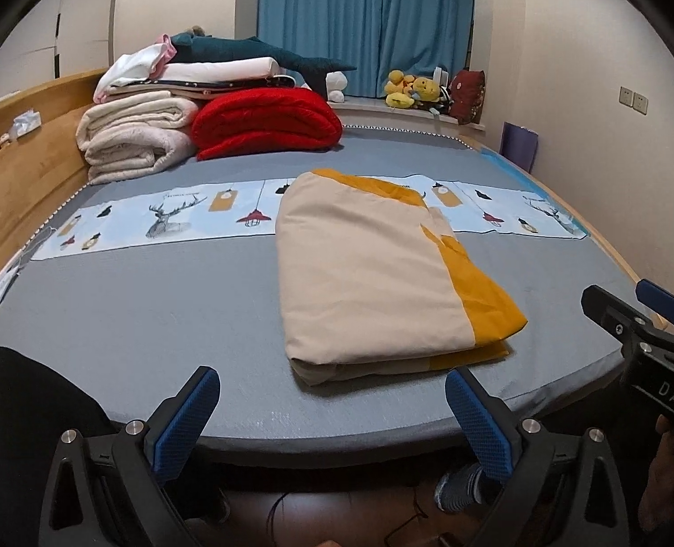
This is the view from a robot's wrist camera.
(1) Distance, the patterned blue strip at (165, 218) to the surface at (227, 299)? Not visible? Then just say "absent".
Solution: 14.9 inches
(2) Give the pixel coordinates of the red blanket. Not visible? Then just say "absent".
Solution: (268, 120)
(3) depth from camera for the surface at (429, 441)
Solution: 10.3 inches
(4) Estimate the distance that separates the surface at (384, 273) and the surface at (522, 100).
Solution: 69.5 inches
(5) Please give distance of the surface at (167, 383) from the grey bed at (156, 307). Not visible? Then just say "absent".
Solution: 6.0 inches
